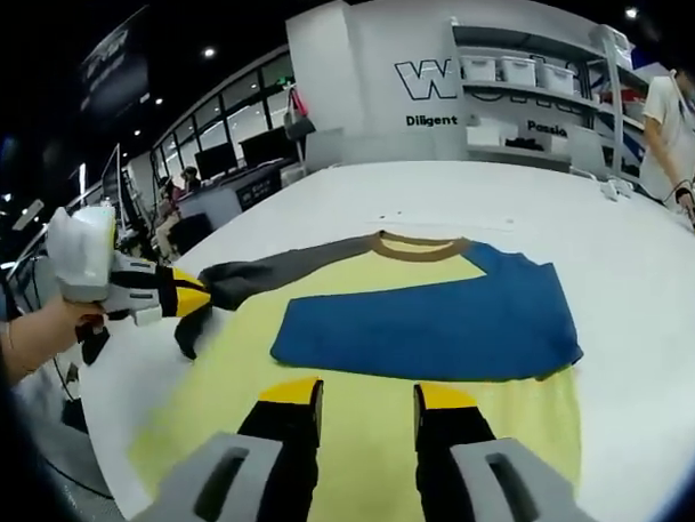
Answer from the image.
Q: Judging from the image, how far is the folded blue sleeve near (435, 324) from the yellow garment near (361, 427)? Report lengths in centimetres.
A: approx 10.8 cm
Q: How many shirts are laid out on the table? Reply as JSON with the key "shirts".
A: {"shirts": 1}
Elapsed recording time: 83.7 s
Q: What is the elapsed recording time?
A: 83.7 s
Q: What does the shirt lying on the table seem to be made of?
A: It seems to be made of soft knitted fabric.
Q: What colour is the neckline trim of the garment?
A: Brown
